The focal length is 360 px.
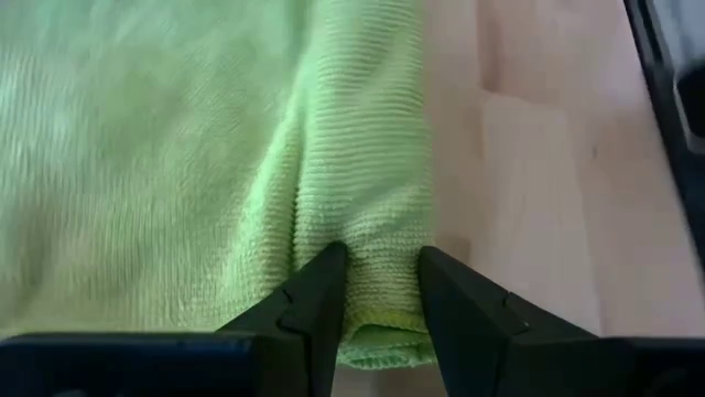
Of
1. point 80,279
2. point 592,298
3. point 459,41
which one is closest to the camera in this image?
point 80,279

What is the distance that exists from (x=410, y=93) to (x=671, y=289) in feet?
0.389

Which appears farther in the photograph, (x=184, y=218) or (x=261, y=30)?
(x=261, y=30)

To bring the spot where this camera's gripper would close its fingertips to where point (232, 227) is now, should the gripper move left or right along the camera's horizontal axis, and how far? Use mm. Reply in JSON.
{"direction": "left", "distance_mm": 49}

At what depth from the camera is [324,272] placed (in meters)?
0.084

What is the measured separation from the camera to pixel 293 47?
5.38 inches

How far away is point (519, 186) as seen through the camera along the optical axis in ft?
0.434

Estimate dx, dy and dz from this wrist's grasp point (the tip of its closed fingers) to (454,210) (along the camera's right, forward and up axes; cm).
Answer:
(2.4, 1.5, 1.6)

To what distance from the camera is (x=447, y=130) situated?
0.136 metres

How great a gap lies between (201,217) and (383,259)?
0.058 m

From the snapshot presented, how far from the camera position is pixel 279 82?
132 millimetres

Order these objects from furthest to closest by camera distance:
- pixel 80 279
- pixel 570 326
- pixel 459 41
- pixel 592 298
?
1. pixel 459 41
2. pixel 592 298
3. pixel 80 279
4. pixel 570 326

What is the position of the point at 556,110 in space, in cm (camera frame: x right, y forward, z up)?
(8.5, 14.9, 3.8)

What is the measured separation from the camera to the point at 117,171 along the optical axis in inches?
4.37

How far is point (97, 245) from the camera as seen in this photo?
10.3 cm

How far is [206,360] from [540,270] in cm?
11.7

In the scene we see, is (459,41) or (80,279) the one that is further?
(459,41)

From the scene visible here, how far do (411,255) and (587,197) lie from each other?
0.267 ft

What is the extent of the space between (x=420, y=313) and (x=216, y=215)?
2.72 inches

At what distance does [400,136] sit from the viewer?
11.4cm

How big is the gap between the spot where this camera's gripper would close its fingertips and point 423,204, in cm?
2.1

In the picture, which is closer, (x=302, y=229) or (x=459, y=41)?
(x=302, y=229)

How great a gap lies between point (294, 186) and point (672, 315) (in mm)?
139

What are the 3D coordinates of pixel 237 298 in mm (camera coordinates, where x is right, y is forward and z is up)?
(-34, 104, -28)

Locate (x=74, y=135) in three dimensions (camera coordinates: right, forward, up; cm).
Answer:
(-8.8, 11.0, 2.1)

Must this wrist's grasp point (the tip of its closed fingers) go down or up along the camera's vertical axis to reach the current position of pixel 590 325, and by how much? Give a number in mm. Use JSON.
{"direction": "down", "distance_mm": 22}

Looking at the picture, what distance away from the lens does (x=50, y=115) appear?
0.110m
